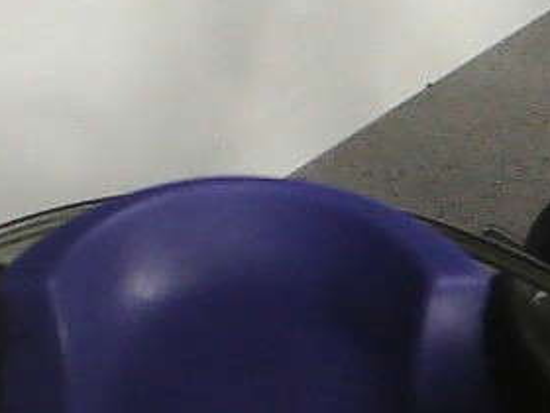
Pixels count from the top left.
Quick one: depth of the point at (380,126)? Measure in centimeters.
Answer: Approximately 57.6 centimeters
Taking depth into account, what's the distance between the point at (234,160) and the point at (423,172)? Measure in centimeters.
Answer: Approximately 11.4 centimeters
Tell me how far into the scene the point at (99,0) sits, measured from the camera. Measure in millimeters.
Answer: Approximately 372 millimeters
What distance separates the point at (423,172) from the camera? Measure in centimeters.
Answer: Approximately 54.3 centimeters
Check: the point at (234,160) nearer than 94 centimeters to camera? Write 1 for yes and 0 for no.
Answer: 1
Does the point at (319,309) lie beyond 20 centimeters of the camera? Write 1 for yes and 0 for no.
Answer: 0
